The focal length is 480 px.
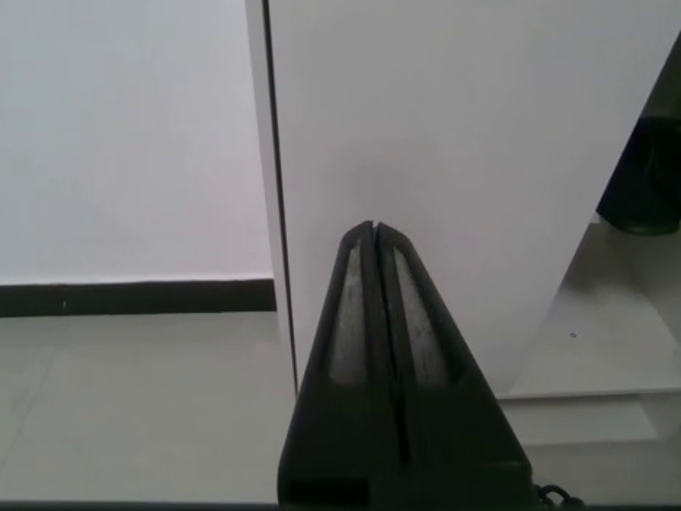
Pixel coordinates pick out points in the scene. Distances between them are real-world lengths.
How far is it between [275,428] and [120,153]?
0.394 metres

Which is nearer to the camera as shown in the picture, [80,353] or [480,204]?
[480,204]

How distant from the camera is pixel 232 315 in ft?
2.449

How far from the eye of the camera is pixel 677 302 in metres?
0.560

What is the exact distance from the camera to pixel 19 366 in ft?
2.223

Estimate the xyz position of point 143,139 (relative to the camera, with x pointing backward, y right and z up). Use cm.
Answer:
(-56.5, -23.4, 13.8)

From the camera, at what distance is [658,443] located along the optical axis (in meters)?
0.616

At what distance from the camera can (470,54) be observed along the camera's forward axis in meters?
0.260

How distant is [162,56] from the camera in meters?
0.504

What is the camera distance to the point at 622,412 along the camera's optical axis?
619 millimetres

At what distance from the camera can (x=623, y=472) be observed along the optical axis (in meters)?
0.590

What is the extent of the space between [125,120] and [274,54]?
37.2cm

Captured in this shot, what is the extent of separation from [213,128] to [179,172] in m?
0.078

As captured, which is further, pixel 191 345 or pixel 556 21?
pixel 191 345

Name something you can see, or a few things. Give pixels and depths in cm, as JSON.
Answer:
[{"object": "closed door", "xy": [454, 123], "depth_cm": 28.6}]

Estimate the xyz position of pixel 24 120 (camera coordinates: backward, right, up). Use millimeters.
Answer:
(-543, -363, 155)

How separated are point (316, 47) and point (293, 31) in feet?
0.047

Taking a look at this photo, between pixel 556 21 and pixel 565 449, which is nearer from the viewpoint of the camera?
pixel 556 21
